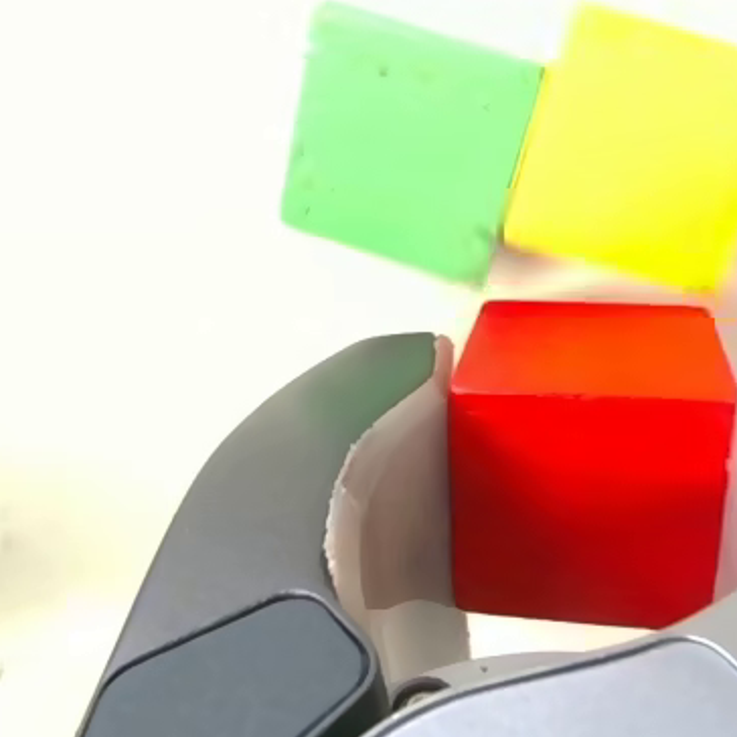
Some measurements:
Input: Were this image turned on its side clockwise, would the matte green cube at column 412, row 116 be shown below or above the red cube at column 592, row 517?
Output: above
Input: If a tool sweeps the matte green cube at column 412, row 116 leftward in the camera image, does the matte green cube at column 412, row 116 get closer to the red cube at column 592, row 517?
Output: no
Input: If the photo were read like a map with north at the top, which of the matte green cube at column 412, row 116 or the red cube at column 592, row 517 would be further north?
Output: the matte green cube
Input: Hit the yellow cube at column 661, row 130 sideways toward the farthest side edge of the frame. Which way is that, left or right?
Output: left
